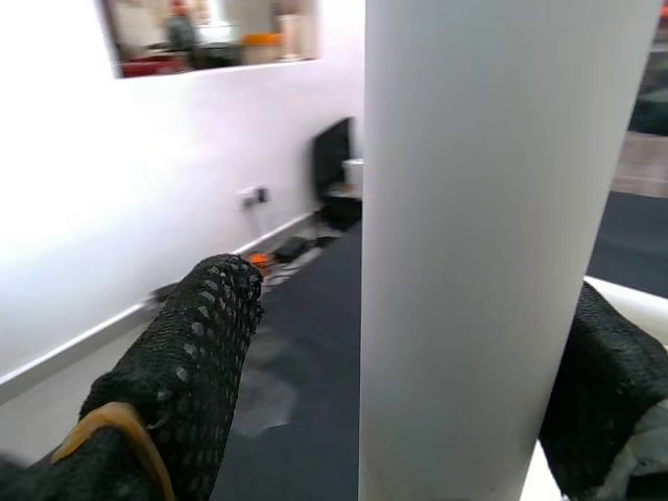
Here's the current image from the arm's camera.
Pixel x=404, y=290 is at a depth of 6.4 cm.
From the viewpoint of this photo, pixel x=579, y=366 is 6.6 cm away.
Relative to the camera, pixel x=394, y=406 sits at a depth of 6.9 cm.
